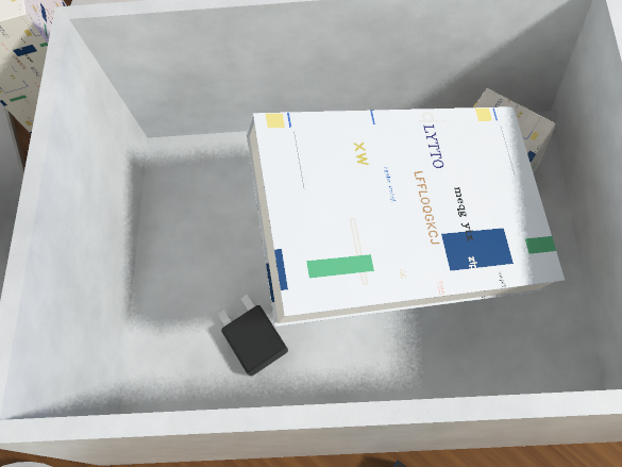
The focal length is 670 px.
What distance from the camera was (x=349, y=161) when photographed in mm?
446

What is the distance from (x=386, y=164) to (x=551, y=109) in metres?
0.231

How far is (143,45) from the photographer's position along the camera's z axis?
512 millimetres

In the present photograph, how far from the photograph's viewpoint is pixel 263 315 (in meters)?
0.541

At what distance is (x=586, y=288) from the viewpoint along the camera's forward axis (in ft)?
1.742

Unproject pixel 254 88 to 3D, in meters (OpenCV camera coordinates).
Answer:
(-0.048, -0.122, 0.566)

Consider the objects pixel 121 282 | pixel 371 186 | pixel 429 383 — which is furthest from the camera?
pixel 121 282

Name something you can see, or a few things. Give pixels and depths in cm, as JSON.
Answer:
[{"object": "book", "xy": [396, 210], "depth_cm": 44.2}, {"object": "charger", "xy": [253, 337], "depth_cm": 53.5}]

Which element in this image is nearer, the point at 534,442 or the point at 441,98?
the point at 534,442

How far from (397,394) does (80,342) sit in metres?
0.236

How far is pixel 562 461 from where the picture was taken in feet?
1.614

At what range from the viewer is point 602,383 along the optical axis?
0.506m

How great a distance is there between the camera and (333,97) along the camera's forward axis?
57.8cm

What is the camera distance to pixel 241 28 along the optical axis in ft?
1.621

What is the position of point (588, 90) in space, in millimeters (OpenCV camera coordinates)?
(209, -107, 490)

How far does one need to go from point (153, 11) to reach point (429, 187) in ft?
0.763

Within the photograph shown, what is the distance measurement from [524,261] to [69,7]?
0.370 meters

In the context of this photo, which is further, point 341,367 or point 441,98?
point 441,98
